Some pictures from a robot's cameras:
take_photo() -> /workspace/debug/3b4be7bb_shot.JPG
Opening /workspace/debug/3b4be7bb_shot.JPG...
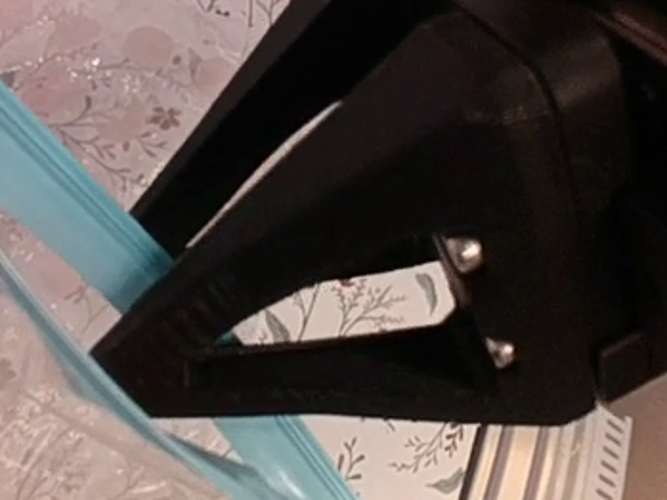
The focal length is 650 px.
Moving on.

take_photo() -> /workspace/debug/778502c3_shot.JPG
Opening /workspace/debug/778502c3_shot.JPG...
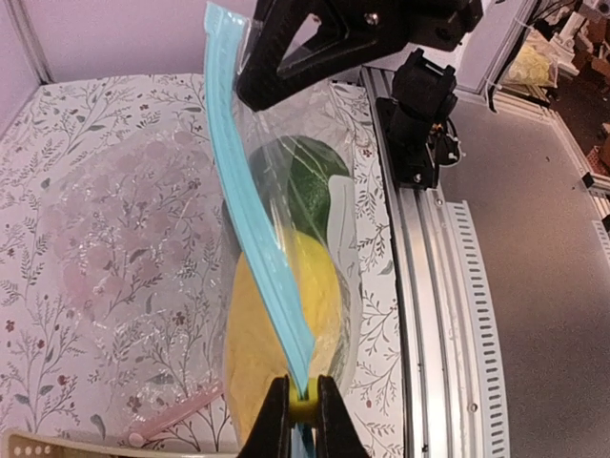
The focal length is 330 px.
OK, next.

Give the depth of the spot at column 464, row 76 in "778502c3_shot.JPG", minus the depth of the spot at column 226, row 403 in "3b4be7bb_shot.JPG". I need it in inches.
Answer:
19.4 inches
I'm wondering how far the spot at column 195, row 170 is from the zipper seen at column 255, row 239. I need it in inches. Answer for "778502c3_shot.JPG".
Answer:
14.3 inches
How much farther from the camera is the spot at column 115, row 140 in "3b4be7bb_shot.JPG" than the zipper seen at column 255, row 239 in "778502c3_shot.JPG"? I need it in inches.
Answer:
10.1 inches
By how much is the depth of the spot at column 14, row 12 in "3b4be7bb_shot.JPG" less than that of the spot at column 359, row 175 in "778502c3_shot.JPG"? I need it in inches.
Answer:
3.7 inches
